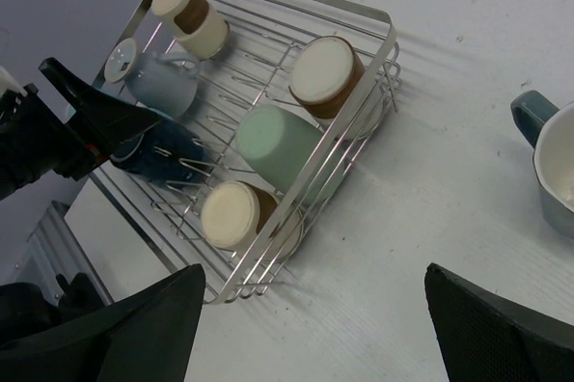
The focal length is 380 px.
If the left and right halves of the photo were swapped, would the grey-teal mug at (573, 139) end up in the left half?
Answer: yes
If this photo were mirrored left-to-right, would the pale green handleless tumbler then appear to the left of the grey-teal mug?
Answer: no
